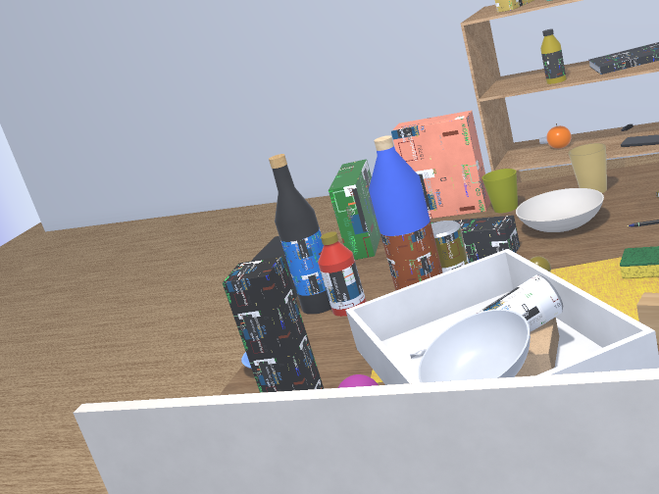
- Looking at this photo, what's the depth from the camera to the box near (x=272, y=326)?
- 1.16 m
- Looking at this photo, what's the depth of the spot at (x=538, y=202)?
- 1.69 m
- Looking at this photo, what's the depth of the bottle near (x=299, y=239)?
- 1.50 m
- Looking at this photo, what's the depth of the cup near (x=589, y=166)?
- 1.70 m
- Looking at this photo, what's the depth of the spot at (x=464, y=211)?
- 1.84 m
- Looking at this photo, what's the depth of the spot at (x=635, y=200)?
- 1.64 m
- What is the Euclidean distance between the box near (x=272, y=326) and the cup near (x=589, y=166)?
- 0.87 m
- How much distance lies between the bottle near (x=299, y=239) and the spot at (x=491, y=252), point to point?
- 0.36 m
